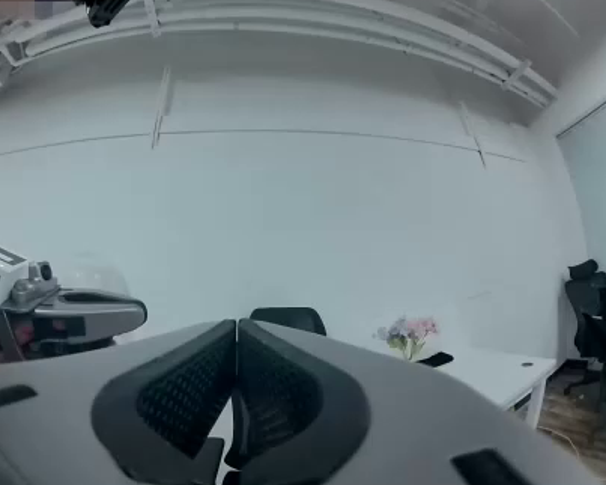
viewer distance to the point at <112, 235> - 92 cm.
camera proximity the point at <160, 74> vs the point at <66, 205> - The point at <66, 205>.
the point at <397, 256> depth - 131 cm.
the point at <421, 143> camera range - 153 cm.
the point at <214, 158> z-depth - 113 cm.
